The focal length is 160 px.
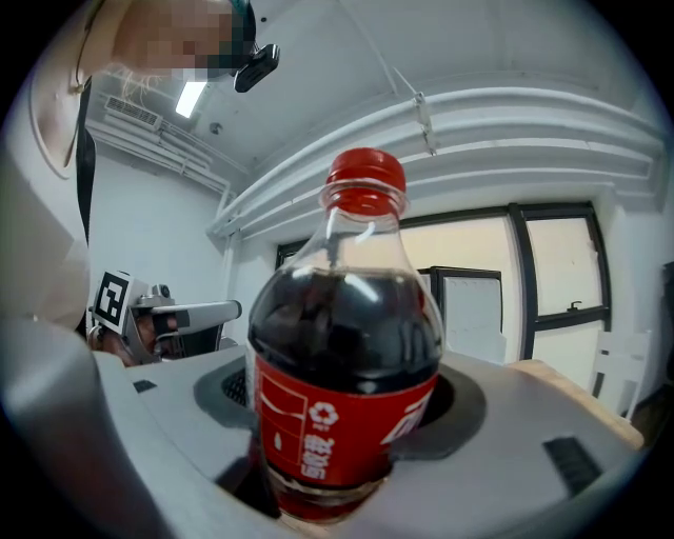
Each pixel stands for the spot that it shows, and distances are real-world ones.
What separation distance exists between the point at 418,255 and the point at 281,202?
53.32 inches

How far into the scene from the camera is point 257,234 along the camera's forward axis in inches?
84.52

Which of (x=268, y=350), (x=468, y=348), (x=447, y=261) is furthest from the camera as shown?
(x=447, y=261)

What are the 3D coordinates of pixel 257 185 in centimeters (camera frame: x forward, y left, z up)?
(122.4, 71.9, 70.3)

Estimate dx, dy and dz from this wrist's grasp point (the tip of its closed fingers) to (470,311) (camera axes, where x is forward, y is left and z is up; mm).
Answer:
(375, -495, -117)

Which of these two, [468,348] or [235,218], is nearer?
[468,348]

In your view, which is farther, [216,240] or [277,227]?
[216,240]

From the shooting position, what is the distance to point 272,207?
1.537 meters

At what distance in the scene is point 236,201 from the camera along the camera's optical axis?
1459mm

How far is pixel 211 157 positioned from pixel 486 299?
3.503 m

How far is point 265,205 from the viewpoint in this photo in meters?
1.518

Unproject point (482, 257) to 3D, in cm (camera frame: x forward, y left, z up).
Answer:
(95.7, -108.2, 6.2)

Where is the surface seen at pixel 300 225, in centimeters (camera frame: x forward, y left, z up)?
(164.7, 41.2, 42.6)

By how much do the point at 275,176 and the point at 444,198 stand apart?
126.9 centimetres

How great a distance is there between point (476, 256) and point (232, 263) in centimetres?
293.9

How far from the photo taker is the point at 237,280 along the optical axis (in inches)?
88.00

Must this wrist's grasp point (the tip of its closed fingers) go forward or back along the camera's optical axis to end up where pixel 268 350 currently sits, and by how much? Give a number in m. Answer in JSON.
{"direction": "back", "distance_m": 0.032}

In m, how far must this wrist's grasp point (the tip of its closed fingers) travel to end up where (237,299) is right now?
2.601

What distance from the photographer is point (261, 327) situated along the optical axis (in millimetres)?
82

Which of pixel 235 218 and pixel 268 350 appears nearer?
pixel 268 350

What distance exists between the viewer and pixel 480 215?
980 millimetres

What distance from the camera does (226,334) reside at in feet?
6.503

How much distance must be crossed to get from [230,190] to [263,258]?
4.531 feet

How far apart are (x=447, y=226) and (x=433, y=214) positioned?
0.155 metres

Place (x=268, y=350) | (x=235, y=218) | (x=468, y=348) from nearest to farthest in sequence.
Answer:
(x=268, y=350) → (x=468, y=348) → (x=235, y=218)

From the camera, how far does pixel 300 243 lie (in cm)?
198.8

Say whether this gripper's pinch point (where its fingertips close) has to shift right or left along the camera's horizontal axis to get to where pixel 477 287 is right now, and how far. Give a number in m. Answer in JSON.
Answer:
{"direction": "right", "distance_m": 0.550}
